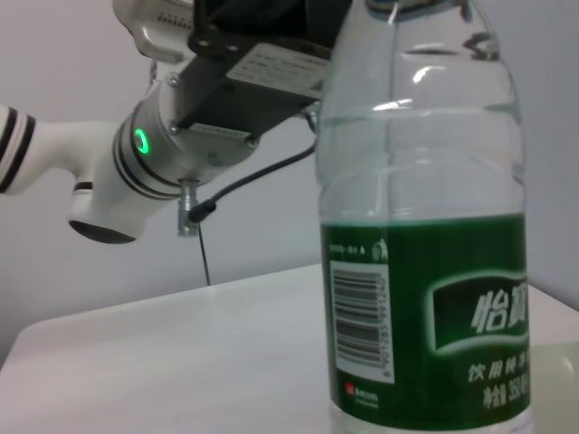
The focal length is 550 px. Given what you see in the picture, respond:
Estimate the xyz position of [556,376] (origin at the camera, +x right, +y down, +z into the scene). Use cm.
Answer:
(18.9, 11.5, 40.0)

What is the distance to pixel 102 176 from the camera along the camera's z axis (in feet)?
1.092

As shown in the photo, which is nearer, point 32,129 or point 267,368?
point 32,129

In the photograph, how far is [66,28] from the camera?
0.630 metres

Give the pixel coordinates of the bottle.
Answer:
(421, 235)

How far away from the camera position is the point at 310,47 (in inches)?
6.61

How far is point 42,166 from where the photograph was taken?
13.95 inches

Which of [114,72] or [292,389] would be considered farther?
[114,72]

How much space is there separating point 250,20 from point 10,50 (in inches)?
22.58

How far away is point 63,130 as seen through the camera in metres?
0.357

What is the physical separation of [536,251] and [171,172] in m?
0.501

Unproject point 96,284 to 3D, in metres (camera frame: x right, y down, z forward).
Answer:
(-0.261, 0.087, 0.721)

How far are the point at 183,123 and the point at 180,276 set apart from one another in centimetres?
53.6

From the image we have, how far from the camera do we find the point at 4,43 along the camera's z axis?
620 millimetres

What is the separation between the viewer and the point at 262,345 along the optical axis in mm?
572

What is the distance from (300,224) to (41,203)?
1.089 ft

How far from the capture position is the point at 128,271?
72.7cm

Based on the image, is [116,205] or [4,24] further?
[4,24]
